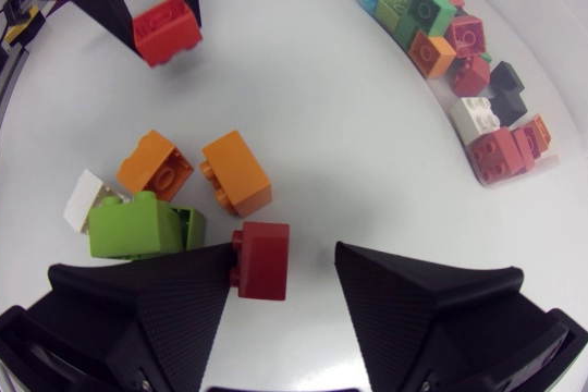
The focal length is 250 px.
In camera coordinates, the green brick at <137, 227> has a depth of 0.074m.
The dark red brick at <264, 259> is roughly 0.020m across.
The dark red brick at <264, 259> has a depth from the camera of 0.096m.
